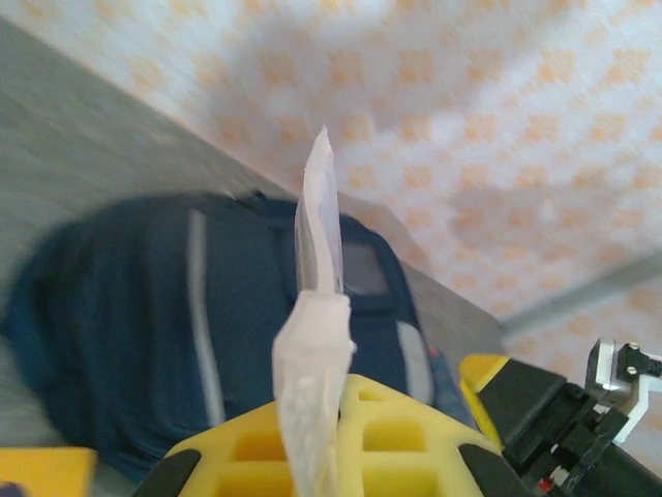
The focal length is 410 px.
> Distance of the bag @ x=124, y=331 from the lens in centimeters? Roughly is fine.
35 cm
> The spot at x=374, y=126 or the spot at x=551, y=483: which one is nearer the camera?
The spot at x=551, y=483
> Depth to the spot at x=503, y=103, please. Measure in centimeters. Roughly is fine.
58 cm
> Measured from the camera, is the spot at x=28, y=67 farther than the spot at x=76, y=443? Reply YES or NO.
YES
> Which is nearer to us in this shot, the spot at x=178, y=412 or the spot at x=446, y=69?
The spot at x=178, y=412
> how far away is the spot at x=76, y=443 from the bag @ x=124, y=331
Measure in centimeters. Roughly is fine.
9 cm
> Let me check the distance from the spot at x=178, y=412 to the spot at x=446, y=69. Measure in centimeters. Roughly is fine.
52 cm
